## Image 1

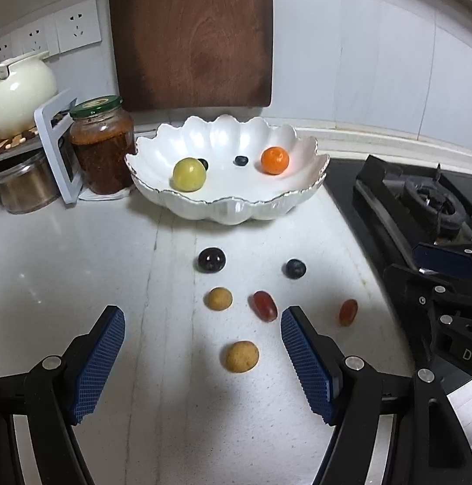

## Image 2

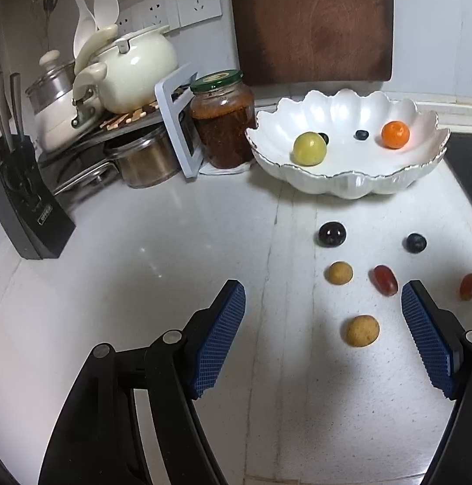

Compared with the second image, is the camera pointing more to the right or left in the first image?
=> right
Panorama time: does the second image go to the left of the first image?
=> yes
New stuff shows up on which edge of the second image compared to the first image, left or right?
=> left
